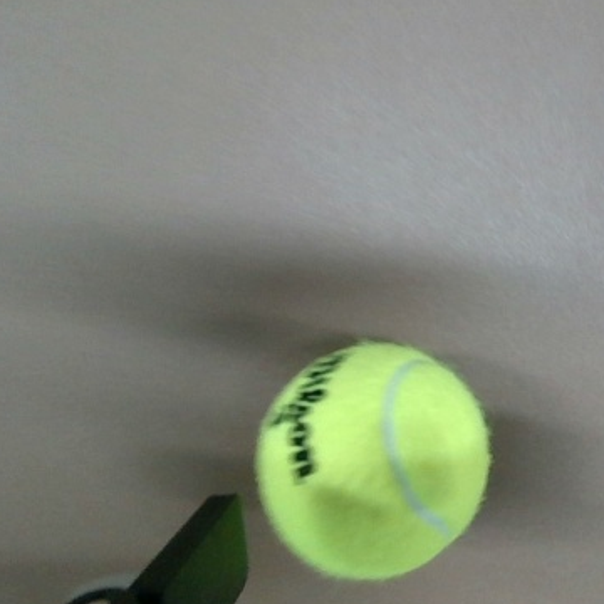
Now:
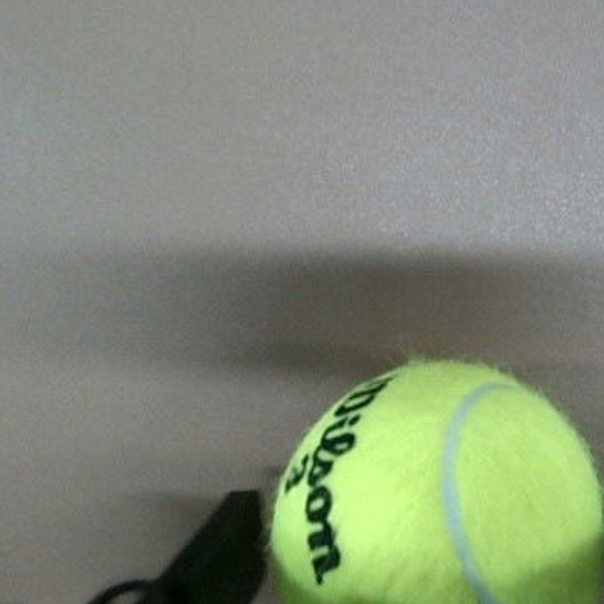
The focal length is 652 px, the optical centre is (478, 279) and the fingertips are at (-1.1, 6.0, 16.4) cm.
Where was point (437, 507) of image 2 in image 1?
[379, 435]
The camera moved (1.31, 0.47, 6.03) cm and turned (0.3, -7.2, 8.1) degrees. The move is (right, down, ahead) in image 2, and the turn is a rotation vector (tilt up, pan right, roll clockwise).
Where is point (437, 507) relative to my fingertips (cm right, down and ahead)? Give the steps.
Same point in image 1: (379, 435)
Lens distortion: small
Without the rotation = (379, 435) rotated by (-0.3, 7.2, -8.1) degrees = (484, 444)
Parallax in y = 444 − 507 = -63 px
Pixels from centre = 444 − 279 = 165 px
Depth = (focal length × move down − pixels from centre × move ahead) / parallax = (652 × 0.47 − 165 × 6.03) / (-63) = (306.44 − 994.95) / (-63) = -688.51 / (-63) = 10.9 cm
Right of the camera = (x − centre x) × depth / focal length = (437 − 478) × 10.9 / 652 = -0.7 cm
Down from the camera = (y − centre y) × depth / focal length = (507 − 279) × 10.9 / 652 = 3.8 cm
Offset = (right, down, depth) − fingertips = (-0.7, 3.8, 10.9) − (-1.1, 6.0, 16.4) = (0.4, -2.2, -5.5) cm
Would closing now pinch that exact spot? no
